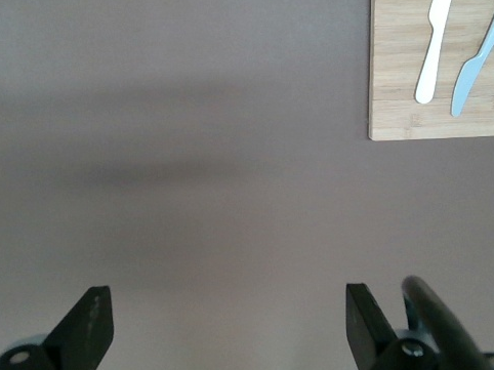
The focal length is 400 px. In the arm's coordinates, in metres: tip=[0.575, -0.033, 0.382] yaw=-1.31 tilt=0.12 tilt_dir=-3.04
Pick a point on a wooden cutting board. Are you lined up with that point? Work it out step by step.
Wooden cutting board: at (396, 42)
Where the gripper would land: (248, 125)
Offset right in the picture ≈ 0.187 m
Offset up in the picture ≈ 0.106 m
Picture right, in the arm's axes = (cos(yaw), sin(yaw)) = (cos(-1.31), sin(-1.31)) = (0.258, -0.966)
Picture up, in the arm's axes = (-sin(yaw), cos(yaw)) = (0.966, 0.258)
Move = offset right × picture right + offset up × picture up = 0.187 × (0.258, -0.966) + 0.106 × (0.966, 0.258) = (0.151, -0.153) m
New position = tip + move = (0.575, -0.033) + (0.151, -0.153) = (0.726, -0.186) m
Distance to move = √(0.151² + (-0.153)²) = 0.215 m
Lined up (within 0.02 m)? 0.215 ≥ 0.02, so no
